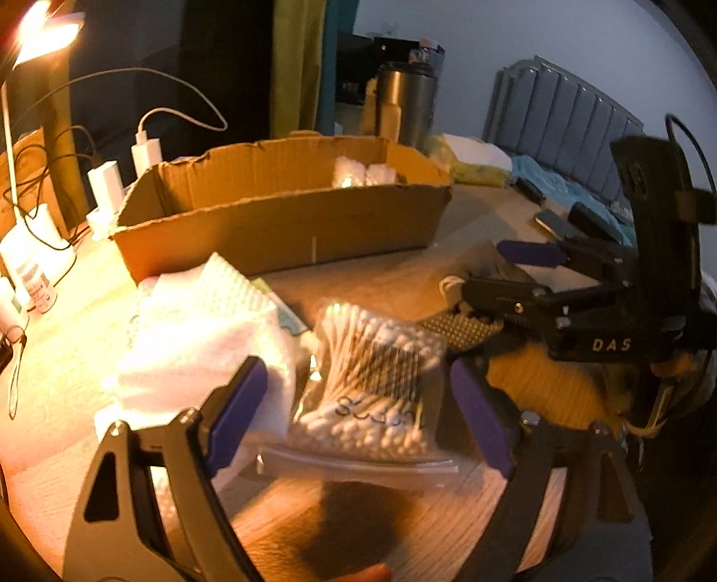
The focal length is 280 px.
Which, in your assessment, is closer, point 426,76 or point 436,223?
point 436,223

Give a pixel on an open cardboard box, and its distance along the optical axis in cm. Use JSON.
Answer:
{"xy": [278, 223], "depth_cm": 16.9}

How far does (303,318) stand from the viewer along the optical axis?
0.583 ft

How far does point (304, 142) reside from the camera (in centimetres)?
24.8

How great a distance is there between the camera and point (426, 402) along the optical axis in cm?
11.1

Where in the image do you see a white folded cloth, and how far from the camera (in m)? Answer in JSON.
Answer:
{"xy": [201, 340], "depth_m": 0.114}

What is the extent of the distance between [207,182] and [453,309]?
0.25m

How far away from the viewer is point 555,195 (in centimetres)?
115.2

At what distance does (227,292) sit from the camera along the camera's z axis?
0.453ft

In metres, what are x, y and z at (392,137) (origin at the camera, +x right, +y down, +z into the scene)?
(0.053, -0.223, 0.355)

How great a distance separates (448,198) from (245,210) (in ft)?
0.50

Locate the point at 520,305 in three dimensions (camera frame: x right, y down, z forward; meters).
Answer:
(0.086, 0.009, 0.125)

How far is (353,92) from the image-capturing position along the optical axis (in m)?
1.32

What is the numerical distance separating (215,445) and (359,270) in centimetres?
17.2

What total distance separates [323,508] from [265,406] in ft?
0.20

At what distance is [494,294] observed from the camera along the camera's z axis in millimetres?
139

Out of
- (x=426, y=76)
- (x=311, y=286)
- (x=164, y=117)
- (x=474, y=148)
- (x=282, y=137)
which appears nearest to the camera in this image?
(x=311, y=286)

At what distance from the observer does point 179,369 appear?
0.10m

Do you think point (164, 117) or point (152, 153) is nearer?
point (152, 153)
